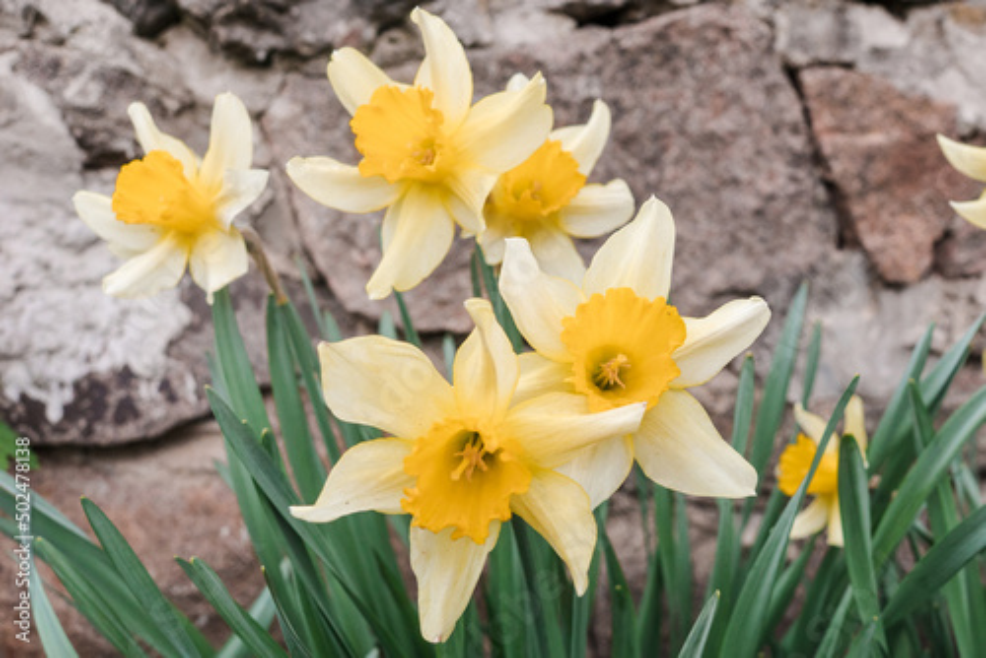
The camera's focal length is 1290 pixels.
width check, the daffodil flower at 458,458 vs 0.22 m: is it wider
No

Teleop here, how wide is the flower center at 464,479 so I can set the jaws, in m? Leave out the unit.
0.037

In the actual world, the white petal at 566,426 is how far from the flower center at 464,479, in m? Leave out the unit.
0.035

